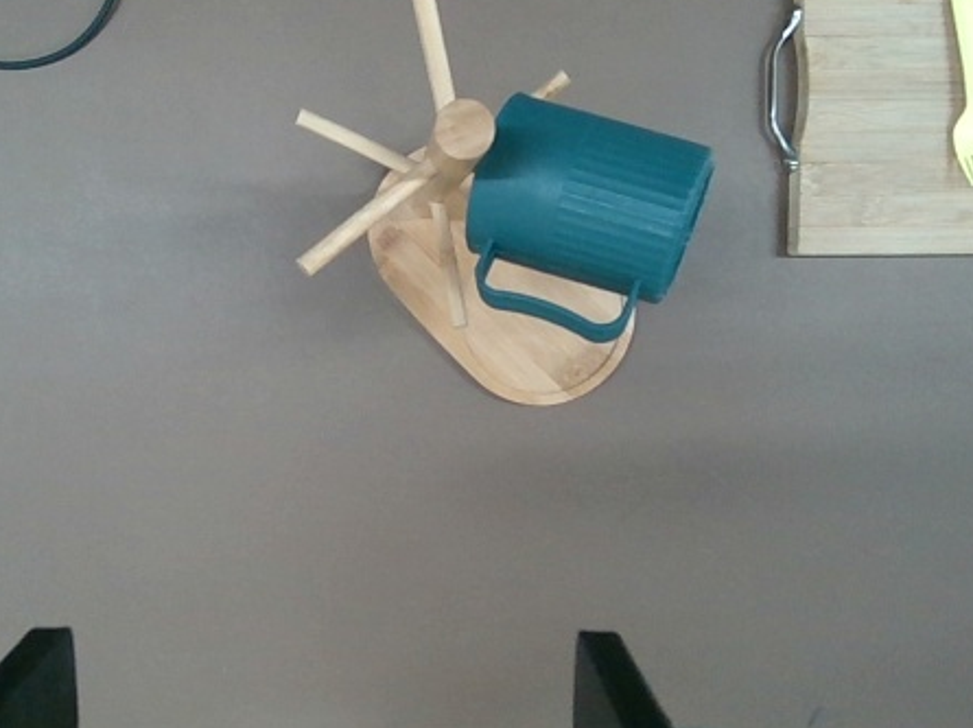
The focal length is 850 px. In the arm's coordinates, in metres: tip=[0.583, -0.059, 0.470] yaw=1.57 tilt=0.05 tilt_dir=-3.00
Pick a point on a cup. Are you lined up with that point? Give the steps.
Cup: pixel (582, 197)
Spot straight below the gripper: (370, 417)
Gap right in the image ≈ 0.103 m
Gap up in the image ≈ 0.124 m
Image right, in the arm's axes = (cos(yaw), sin(yaw)) = (cos(1.57), sin(1.57)) = (0.001, 1.000)
Image up, in the arm's axes = (-sin(yaw), cos(yaw)) = (-1.000, 0.001)
Move = gap right * image right + gap up * image up = 0.103 * (0.001, 1.000) + 0.124 * (-1.000, 0.001) = (-0.124, 0.103) m
Target = tip + move = (0.583, -0.059) + (-0.124, 0.103) = (0.459, 0.044) m
Length of the move = sqrt((-0.124)^2 + 0.103^2) = 0.161 m
Lined up (within 0.02 m)? 0.161 >= 0.02, so no
